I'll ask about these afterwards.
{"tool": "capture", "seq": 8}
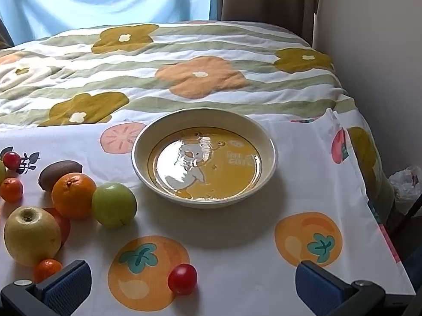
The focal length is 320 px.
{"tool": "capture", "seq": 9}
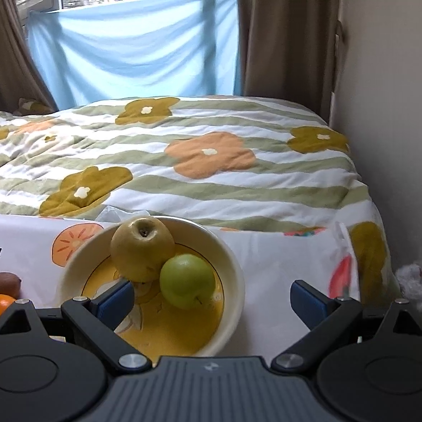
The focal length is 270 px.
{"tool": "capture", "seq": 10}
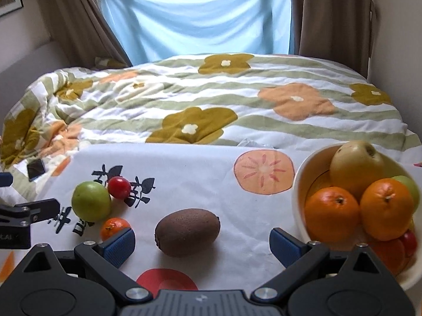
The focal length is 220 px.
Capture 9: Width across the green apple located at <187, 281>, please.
About 56 millimetres, judging by the image.
